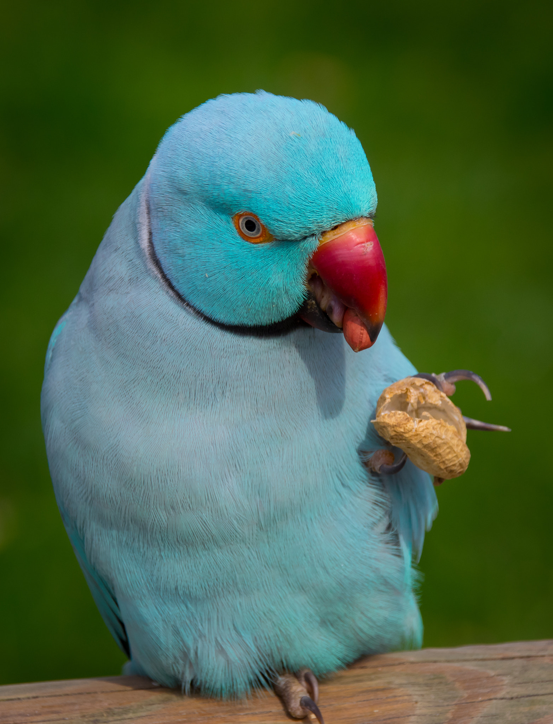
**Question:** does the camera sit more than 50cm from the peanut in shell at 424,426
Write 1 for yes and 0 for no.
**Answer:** 0

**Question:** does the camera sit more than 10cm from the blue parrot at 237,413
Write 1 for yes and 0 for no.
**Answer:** 1

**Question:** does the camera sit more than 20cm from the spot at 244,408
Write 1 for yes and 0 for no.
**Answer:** 1

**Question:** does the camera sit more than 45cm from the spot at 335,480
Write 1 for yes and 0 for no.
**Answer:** 0

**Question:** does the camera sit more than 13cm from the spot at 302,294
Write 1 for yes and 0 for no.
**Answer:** 1

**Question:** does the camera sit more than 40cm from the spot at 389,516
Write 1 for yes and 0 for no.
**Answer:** 0

